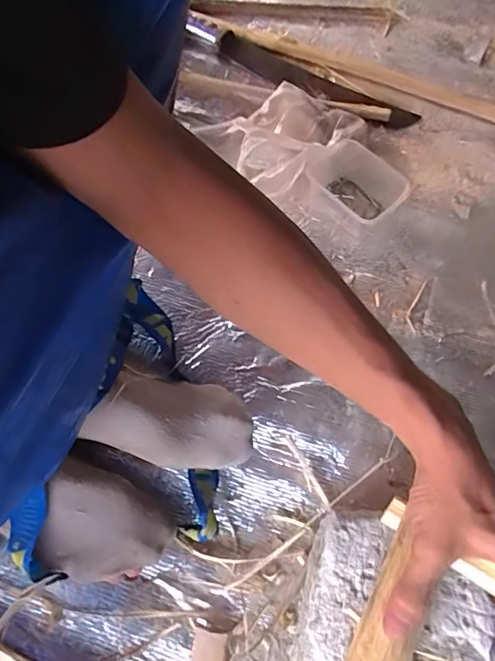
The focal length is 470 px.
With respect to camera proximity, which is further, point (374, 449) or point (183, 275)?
point (374, 449)

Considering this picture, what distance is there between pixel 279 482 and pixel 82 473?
0.179m

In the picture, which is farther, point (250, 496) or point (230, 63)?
point (230, 63)

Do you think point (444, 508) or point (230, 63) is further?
point (230, 63)

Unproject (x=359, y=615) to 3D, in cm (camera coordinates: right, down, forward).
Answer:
(7.8, 19.8, 32.3)

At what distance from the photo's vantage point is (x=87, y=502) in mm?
404

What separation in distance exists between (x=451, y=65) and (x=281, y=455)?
1.875 ft

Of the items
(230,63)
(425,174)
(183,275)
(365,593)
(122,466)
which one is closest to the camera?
(183,275)

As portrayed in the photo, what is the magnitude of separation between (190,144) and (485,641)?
0.374 meters

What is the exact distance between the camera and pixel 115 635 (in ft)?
1.302

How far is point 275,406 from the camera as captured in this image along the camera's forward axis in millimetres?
466

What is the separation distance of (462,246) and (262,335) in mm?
355

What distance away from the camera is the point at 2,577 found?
413 mm

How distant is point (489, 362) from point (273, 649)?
34.1 cm

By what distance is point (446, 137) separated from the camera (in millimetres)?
606

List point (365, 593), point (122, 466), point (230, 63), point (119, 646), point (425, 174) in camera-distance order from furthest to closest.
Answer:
point (230, 63) → point (425, 174) → point (122, 466) → point (119, 646) → point (365, 593)

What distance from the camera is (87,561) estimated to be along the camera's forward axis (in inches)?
15.64

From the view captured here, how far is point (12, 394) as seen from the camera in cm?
24.3

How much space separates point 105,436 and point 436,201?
45.8 centimetres

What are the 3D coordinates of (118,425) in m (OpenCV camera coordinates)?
(-0.110, 0.081, 0.401)

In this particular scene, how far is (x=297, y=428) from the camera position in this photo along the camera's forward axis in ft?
1.502

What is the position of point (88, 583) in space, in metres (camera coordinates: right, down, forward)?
(-0.140, 0.222, 0.410)

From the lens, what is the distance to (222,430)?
0.410 m
